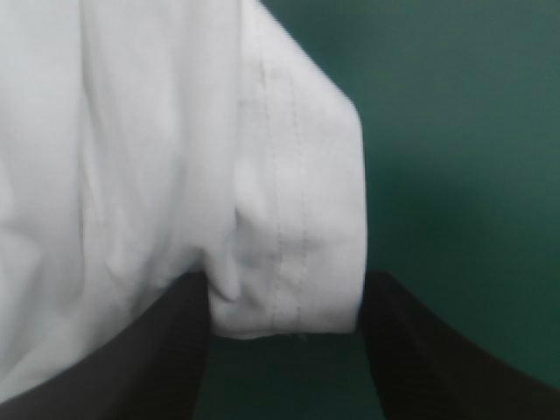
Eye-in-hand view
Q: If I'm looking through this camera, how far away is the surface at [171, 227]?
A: About 4.3 in
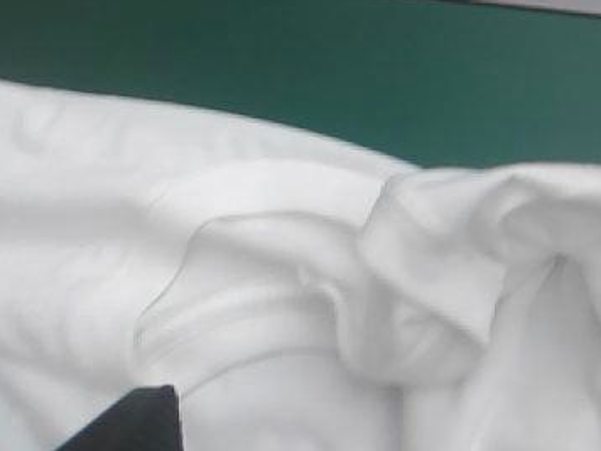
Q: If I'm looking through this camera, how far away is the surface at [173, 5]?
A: About 15.9 in
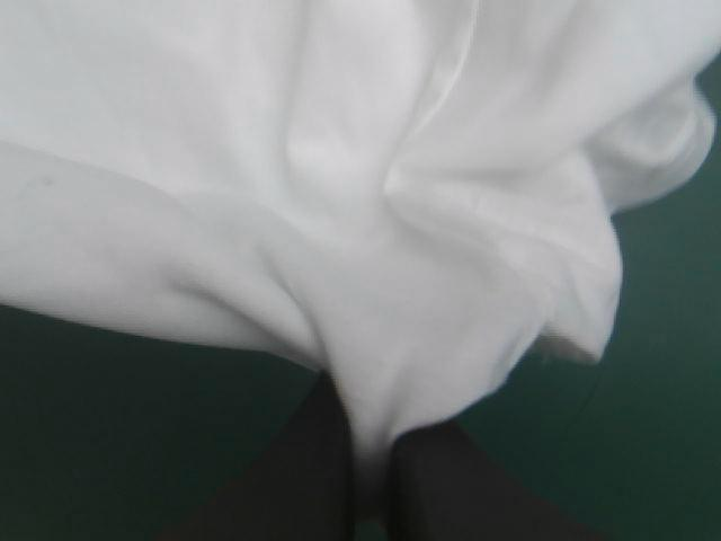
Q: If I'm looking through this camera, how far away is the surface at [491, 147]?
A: About 6.7 in
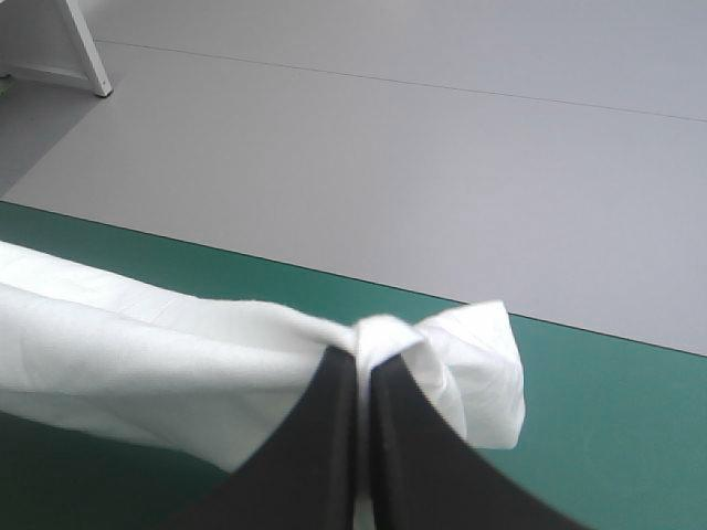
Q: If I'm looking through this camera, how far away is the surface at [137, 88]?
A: About 35.4 in
